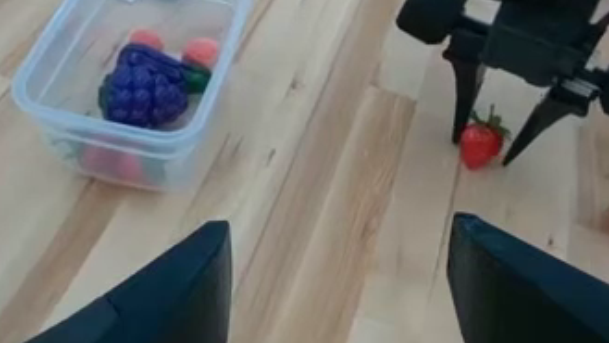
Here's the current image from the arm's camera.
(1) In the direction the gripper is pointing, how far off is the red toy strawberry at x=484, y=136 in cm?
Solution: 33.9 cm
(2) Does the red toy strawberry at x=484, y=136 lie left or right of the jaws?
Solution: right
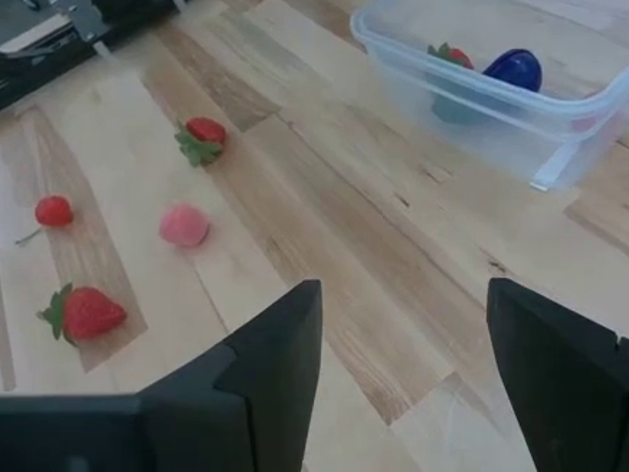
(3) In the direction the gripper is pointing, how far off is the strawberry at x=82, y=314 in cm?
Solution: 15.7 cm
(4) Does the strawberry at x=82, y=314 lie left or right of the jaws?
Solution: left
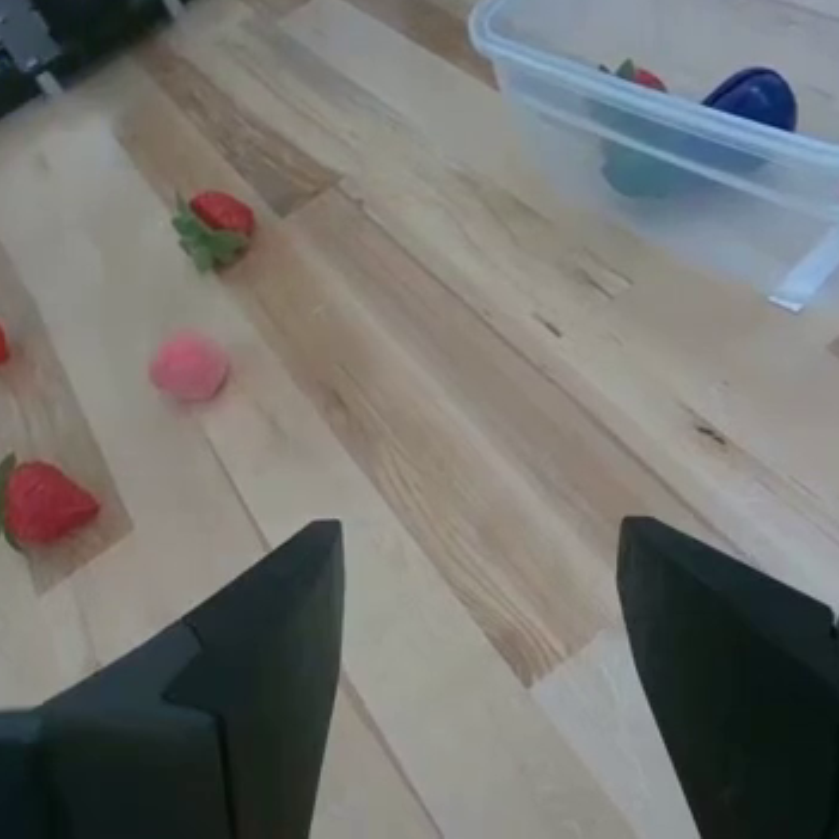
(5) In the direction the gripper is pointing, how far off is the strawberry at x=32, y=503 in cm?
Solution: 17.8 cm
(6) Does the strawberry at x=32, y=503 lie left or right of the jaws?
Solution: left
